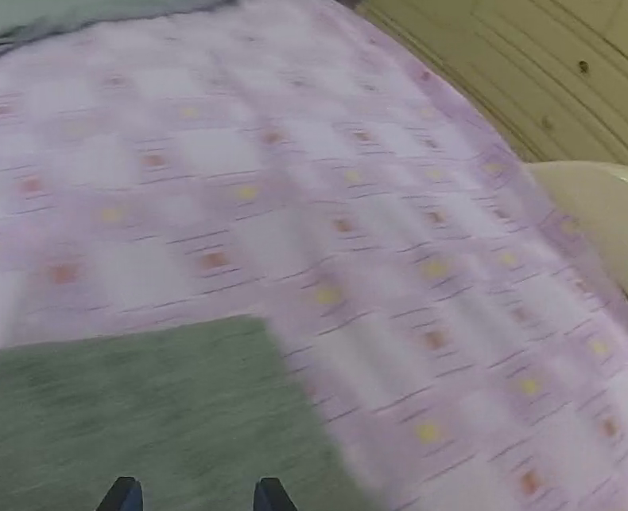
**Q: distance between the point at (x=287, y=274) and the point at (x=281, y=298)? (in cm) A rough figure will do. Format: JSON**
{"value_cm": 2}

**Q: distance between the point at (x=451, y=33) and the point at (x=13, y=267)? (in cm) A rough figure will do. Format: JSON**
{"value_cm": 192}

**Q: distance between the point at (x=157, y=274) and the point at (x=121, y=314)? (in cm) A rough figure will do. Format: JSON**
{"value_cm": 3}

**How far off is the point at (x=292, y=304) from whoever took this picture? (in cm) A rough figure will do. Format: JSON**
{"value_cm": 29}

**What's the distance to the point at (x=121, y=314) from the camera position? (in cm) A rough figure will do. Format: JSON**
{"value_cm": 25}

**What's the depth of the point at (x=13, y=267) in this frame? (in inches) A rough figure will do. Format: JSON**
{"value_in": 10}

